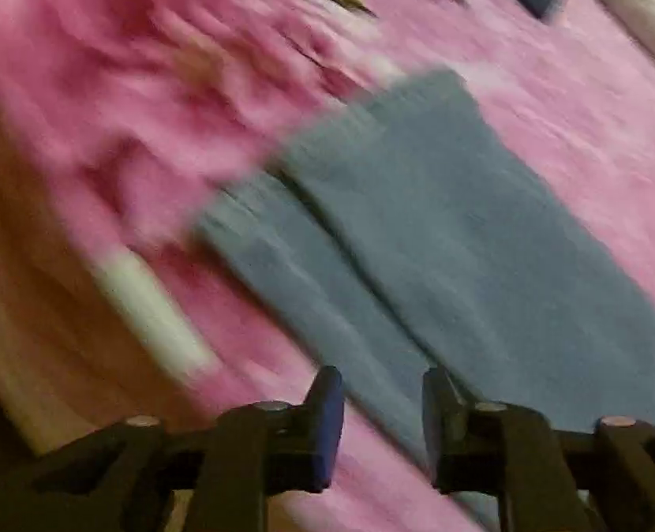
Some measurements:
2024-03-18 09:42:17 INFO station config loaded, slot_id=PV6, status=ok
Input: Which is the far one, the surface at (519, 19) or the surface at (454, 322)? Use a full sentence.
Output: Of the surface at (519, 19) and the surface at (454, 322), the one farther from the camera is the surface at (519, 19).
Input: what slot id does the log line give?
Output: it's PV6
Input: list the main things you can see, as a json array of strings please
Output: ["greyish-blue pants", "pink patterned fabric", "black gripper fingers", "brown surface"]
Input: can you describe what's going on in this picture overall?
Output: a dark two-fingered gripper is reaching in from the bottom over a pink, patterned fabric. a piece of greyish-blue clothing that looks like the legs of a pair of pants lies on it, and there's a brown area on the left. the image is a bit blurry.
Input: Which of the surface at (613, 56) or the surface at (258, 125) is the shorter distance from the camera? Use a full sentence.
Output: Between the surface at (258, 125) and the surface at (613, 56), the nearer to the camera turns out to be the surface at (258, 125).
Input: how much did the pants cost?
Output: the photo doesn't show a price, so i can't tell.
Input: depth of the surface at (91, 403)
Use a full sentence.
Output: From the lens, the surface at (91, 403) is about 21.3 centimetres away.
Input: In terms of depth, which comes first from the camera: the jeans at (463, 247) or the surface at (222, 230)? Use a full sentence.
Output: Depth-wise, of the jeans at (463, 247) and the surface at (222, 230), the nearer is the surface at (222, 230).
